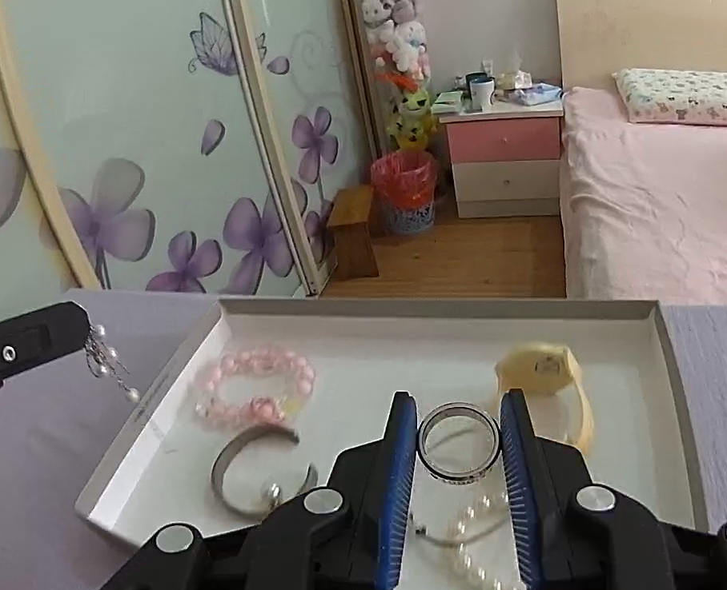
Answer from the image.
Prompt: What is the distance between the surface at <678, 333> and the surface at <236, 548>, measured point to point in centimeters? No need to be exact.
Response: 32 cm

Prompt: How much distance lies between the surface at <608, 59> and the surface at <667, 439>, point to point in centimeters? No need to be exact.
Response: 193 cm

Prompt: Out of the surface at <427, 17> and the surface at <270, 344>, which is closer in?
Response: The surface at <270, 344>

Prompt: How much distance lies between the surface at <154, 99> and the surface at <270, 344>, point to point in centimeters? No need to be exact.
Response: 96 cm

